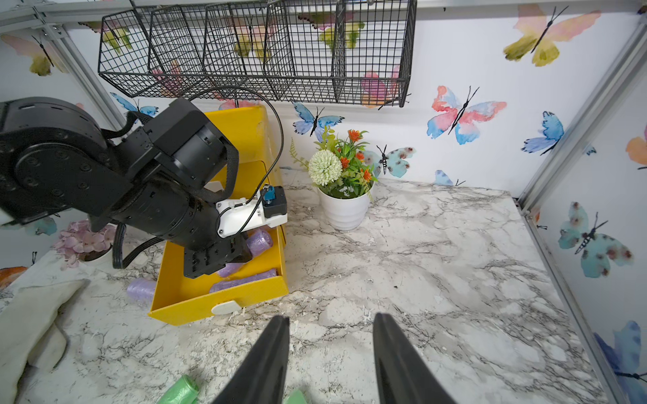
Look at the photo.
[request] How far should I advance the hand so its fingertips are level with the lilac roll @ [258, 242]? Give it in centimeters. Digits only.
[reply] 20.1
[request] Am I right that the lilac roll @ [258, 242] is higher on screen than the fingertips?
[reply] yes
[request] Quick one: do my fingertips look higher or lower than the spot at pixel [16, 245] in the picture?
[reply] lower
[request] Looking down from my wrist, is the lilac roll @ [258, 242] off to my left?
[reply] yes
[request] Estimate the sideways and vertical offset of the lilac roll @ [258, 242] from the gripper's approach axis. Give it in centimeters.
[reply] left: 9.7, down: 10.6
